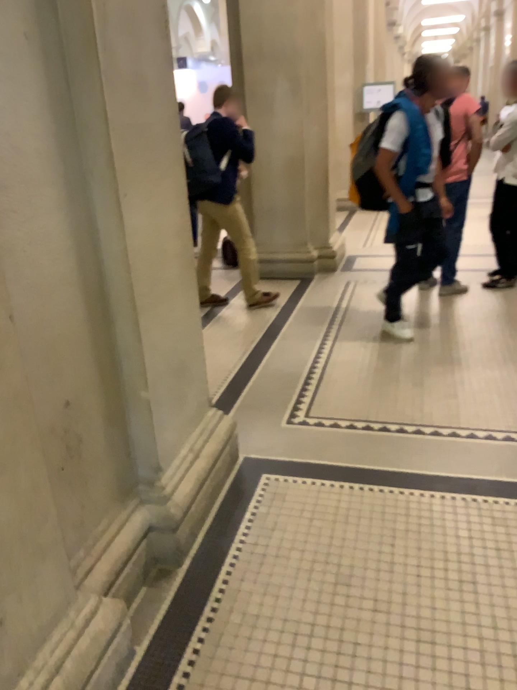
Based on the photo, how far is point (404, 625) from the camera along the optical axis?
1.76 metres

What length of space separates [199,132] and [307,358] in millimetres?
1887

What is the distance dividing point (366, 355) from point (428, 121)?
152cm

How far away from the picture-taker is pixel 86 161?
5.50 feet

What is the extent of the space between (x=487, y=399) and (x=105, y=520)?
210cm

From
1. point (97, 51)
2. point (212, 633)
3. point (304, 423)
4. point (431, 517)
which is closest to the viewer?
point (97, 51)

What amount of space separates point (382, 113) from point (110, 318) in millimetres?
2472

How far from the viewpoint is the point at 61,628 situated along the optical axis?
1466 millimetres

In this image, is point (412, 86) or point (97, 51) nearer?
point (97, 51)

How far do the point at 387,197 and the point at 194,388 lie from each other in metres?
2.01

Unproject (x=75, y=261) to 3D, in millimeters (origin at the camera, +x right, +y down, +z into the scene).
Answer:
(-528, -234, 1662)

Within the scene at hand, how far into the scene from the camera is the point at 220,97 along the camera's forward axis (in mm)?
4449

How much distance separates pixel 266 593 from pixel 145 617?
15.4 inches

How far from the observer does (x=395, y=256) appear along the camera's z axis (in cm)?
385

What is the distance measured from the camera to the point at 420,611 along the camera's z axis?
5.91 feet

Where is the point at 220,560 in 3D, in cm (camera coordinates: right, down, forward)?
(-14, 77, 206)

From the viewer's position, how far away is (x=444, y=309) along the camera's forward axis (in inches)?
174

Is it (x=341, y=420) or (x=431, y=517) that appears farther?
(x=341, y=420)

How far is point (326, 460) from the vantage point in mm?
2621

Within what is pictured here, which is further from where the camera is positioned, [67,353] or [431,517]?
[431,517]

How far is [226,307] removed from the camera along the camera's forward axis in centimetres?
480

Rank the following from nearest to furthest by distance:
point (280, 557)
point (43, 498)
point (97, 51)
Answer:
point (43, 498) → point (97, 51) → point (280, 557)

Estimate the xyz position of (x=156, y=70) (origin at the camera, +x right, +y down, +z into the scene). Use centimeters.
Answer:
(-34, -90, 191)
